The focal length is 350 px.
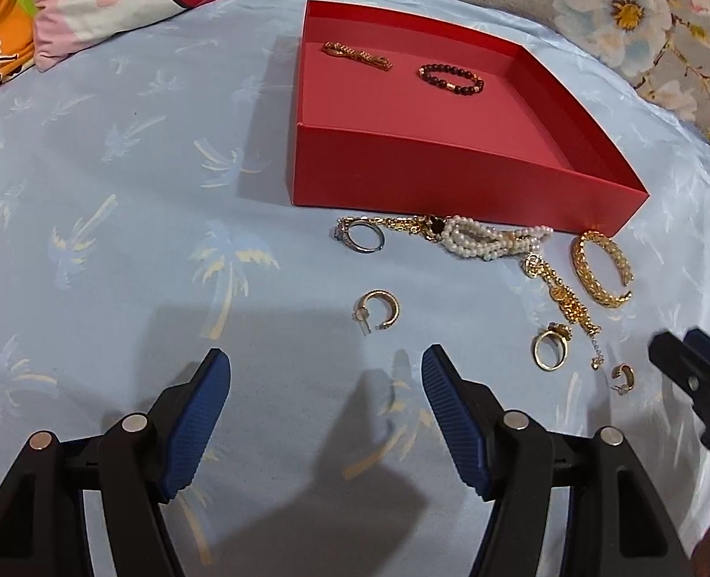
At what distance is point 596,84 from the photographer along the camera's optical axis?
0.367 m

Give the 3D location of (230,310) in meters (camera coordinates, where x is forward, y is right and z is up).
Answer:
(0.143, -0.052, -0.010)

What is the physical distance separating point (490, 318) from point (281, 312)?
99 mm

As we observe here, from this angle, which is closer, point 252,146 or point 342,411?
point 342,411

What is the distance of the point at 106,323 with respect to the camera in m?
0.126

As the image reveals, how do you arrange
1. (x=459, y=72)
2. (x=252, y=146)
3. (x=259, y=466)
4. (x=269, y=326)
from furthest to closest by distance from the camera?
(x=459, y=72)
(x=252, y=146)
(x=269, y=326)
(x=259, y=466)

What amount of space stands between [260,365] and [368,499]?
6.8cm

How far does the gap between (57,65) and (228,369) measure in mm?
416

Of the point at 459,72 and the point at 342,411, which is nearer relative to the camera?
the point at 342,411

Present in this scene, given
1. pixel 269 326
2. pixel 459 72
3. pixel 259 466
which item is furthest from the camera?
pixel 459 72

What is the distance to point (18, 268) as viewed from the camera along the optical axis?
4.87 inches

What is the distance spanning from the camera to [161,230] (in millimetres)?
155

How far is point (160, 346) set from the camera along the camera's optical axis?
0.421ft

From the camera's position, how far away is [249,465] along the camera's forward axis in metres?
0.114

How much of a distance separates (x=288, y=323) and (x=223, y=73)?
0.227 meters

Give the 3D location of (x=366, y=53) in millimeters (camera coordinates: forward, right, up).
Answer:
(279, 15, 218)

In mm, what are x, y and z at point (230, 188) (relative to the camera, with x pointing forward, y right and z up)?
(176, -67, 53)

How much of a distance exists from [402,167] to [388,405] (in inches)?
4.15

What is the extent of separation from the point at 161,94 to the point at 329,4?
0.182 metres

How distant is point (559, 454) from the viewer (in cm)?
7.2

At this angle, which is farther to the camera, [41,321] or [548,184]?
[548,184]

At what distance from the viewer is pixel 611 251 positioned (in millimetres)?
213

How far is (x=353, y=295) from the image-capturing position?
0.158 metres
